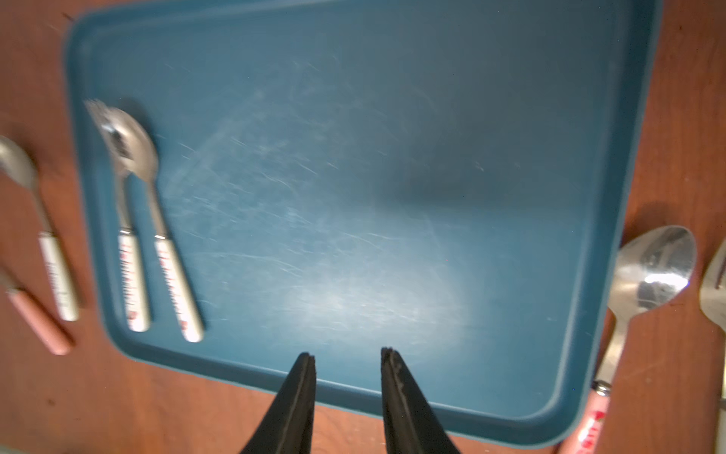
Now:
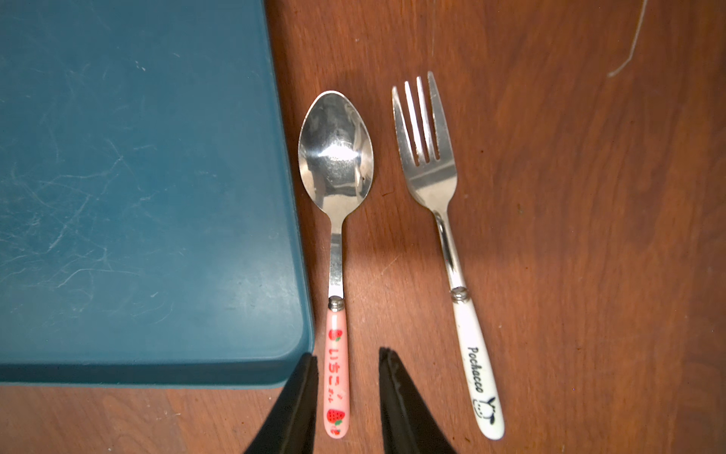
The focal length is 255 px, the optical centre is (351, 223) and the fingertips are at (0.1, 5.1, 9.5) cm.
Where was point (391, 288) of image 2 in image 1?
[652, 383]
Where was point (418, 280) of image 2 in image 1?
[684, 383]
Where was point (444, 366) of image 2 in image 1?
out of view
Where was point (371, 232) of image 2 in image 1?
[647, 333]
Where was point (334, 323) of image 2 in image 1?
[597, 404]
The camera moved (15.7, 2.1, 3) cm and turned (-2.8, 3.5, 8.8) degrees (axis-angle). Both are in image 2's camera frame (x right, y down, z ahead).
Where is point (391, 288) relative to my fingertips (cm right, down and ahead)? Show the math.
Same point in image 1: (652, 383)
Lens distortion: small
Corrected for the turn = (652, 383) rotated by (2.8, -3.5, -8.8) degrees = (629, 314)
Parallax in x = 629 − 391 = 238 px
Pixels from centre = 629 − 351 = 278 px
Depth = (focal length × move right − pixels from centre × move ahead) ÷ parallax = (255 × 15.7 − 278 × 3) ÷ 238 = (4003.5 − 834) ÷ 238 = 3169.5 ÷ 238 = 13.3 cm
Right of the camera ≈ 2.1 cm
Down from the camera ≈ 3.1 cm
From the fingertips = (right, down, depth) − fingertips = (2.1, 3.1, 13.3) − (0.1, 5.1, 9.5) = (2.0, -2.0, 3.8) cm
Would the fingertips close on that exact spot? no
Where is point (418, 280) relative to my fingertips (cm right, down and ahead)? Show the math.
Same point in image 1: (684, 383)
Lens distortion: small
Corrected for the turn = (684, 383) rotated by (2.8, -3.5, -8.8) degrees = (655, 309)
Parallax in x = 655 − 418 = 237 px
Pixels from centre = 655 − 351 = 304 px
Depth = (focal length × move right − pixels from centre × move ahead) ÷ parallax = (255 × 15.7 − 304 × 3) ÷ 237 = (4003.5 − 912) ÷ 237 = 3091.5 ÷ 237 = 13.0 cm
Right of the camera ≈ 3.4 cm
Down from the camera ≈ 2.7 cm
From the fingertips = (right, down, depth) − fingertips = (3.4, 2.7, 13.0) − (0.1, 5.1, 9.5) = (3.3, -2.4, 3.5) cm
Would the fingertips close on that exact spot? no
